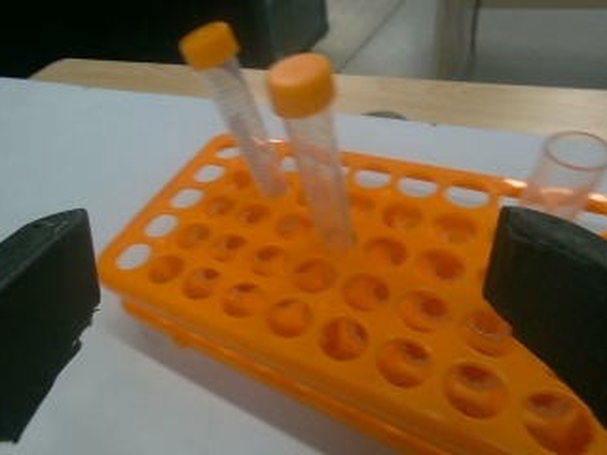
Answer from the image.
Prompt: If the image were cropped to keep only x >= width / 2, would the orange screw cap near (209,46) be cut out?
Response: yes

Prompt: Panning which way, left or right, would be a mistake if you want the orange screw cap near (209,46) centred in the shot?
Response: right

